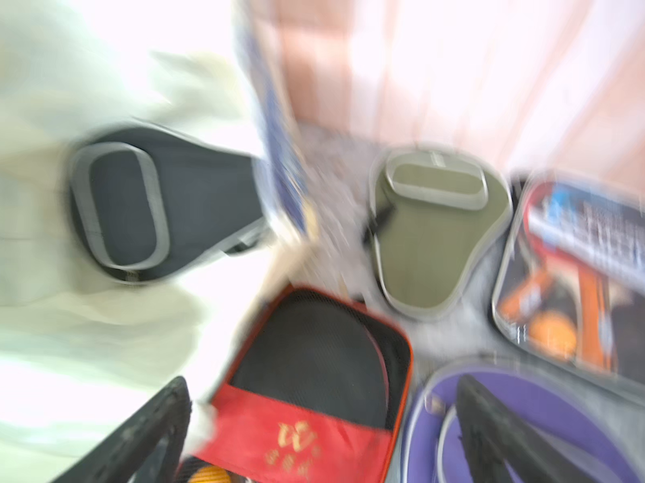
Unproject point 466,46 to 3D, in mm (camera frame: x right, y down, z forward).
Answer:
(204, -257, 375)

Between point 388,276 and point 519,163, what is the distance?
300 mm

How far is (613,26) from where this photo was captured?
0.961 ft

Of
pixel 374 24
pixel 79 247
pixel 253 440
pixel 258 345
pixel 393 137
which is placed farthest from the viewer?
pixel 393 137

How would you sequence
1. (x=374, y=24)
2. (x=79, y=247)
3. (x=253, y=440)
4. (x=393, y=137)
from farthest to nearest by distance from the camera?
(x=393, y=137) → (x=374, y=24) → (x=79, y=247) → (x=253, y=440)

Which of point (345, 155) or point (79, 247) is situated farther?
point (345, 155)

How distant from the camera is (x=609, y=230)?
321 mm

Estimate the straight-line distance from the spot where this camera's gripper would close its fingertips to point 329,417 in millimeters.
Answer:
192

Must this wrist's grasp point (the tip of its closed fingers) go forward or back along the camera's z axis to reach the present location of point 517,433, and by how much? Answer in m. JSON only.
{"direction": "back", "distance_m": 0.030}

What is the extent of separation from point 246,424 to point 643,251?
0.471m

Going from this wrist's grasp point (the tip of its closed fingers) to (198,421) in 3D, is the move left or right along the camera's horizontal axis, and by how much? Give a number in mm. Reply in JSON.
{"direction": "left", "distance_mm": 48}

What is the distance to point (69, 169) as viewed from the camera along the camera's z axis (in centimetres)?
32.1

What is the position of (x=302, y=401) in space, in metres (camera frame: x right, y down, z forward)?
(-0.019, 0.145, 0.265)

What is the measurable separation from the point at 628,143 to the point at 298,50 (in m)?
0.528

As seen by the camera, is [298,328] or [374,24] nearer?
[298,328]

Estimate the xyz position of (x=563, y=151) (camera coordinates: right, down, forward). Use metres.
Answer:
(0.359, -0.124, 0.394)

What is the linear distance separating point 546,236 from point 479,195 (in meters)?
0.107

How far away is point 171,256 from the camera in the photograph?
0.344 meters

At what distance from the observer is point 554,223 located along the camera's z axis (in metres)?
0.333

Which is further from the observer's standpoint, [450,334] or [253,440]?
[450,334]

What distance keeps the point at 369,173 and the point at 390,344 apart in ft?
0.893

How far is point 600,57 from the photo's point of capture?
31.3cm

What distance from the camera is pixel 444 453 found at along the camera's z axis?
0.814ft

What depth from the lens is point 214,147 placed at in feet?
1.040

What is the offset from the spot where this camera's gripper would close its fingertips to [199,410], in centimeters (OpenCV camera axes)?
(-4.8, 0.3, -0.3)

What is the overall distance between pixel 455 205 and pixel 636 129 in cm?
22.8

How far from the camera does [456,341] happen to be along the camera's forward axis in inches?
12.00
